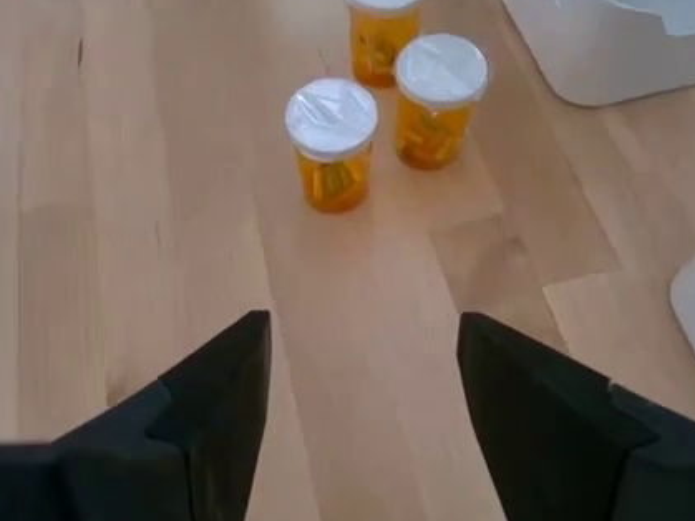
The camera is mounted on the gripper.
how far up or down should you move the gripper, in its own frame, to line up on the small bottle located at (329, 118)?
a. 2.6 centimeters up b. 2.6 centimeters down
a
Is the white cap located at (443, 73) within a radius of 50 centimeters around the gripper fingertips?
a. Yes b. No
a
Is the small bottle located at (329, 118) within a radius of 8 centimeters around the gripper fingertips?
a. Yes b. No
b
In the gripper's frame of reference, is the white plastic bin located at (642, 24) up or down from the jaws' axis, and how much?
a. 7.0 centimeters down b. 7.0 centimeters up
b
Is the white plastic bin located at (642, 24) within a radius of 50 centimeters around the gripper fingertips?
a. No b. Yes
b
